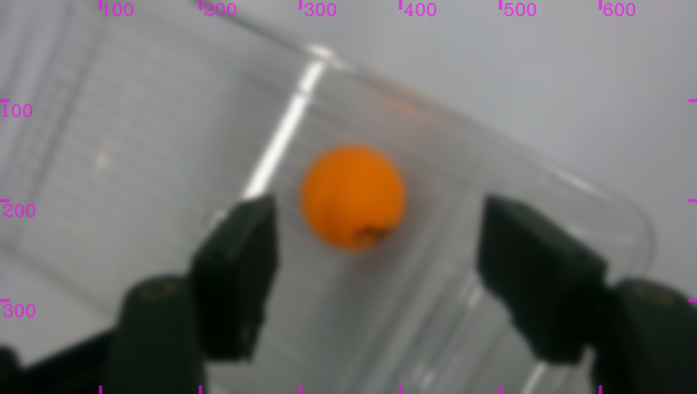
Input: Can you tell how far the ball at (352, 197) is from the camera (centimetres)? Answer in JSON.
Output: {"answer_cm": 12.7}
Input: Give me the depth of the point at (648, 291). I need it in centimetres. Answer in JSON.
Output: {"answer_cm": 6.4}
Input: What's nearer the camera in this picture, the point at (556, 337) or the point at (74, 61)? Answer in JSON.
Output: {"answer": "point at (556, 337)"}
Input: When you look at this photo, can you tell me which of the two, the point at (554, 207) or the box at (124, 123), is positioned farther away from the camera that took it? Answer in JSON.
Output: {"answer": "box at (124, 123)"}
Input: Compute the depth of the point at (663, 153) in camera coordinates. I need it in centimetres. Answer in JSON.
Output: {"answer_cm": 14.5}
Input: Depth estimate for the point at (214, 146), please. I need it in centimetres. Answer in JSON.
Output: {"answer_cm": 17.6}
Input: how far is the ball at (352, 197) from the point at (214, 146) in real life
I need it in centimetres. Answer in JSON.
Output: {"answer_cm": 8.7}
